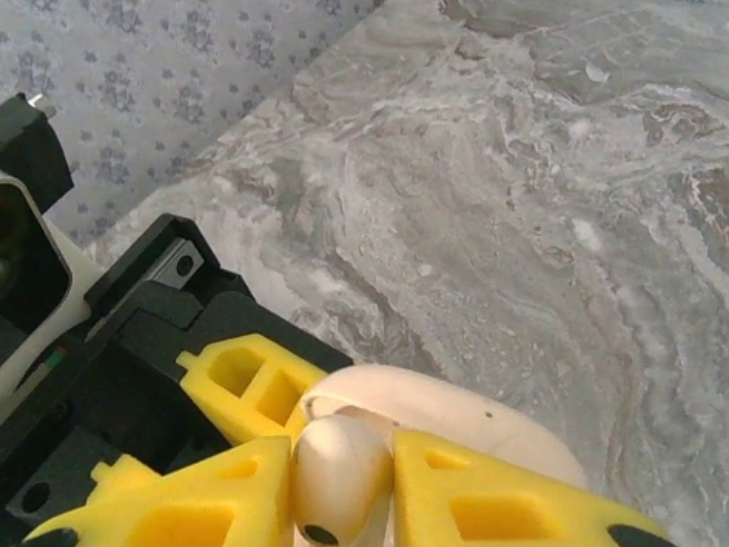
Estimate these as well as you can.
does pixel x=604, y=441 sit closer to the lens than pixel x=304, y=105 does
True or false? True
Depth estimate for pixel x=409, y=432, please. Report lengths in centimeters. 9.1 centimeters
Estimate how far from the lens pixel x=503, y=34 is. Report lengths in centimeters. 60.5 centimeters
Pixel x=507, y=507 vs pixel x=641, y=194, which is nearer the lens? Pixel x=507, y=507
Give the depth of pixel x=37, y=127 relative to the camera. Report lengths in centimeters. 10.7 centimeters
